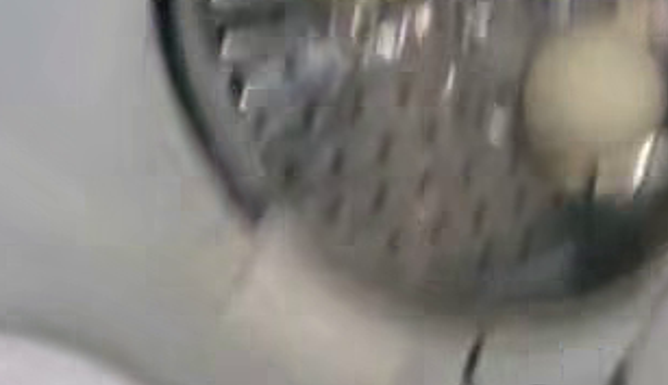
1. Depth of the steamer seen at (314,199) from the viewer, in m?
0.337 meters
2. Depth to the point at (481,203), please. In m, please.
0.366 meters
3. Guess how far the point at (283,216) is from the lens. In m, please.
0.320 meters
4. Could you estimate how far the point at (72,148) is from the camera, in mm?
439 millimeters
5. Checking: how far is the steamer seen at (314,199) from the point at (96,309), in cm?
18.7 centimeters
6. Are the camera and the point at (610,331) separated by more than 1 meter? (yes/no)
no
